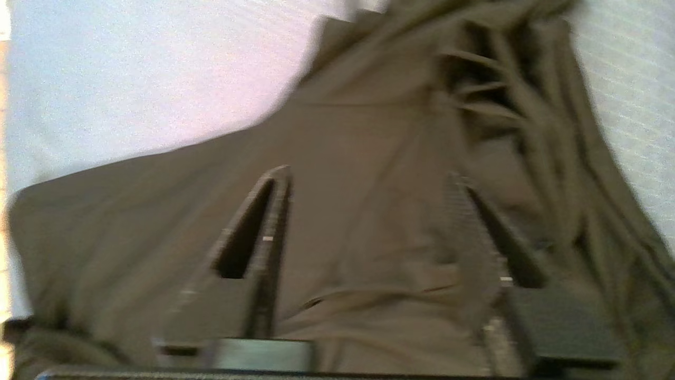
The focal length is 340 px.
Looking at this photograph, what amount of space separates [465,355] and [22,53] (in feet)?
2.139

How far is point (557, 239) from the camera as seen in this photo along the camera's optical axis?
0.178 meters

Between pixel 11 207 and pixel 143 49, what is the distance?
293mm

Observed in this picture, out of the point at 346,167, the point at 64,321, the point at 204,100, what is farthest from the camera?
the point at 64,321

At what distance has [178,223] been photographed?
0.334 metres

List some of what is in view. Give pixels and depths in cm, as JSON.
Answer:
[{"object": "T-shirt", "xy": [368, 158], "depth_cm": 24.7}]

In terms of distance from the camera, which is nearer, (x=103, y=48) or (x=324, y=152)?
(x=324, y=152)

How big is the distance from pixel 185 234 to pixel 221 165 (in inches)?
3.10

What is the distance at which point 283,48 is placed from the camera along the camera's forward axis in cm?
28.9

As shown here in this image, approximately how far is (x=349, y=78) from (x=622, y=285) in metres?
0.205

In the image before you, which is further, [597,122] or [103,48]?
[103,48]

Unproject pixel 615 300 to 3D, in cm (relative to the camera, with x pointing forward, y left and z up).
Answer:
(17.5, -14.3, -5.7)

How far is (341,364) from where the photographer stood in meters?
0.248

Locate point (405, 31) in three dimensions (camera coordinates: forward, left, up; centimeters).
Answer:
(23.3, -4.5, 11.0)

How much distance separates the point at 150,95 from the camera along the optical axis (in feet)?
1.213

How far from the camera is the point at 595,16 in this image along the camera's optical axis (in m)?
0.186

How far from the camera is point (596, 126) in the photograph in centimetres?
18.2

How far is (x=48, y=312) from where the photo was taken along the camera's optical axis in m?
0.424
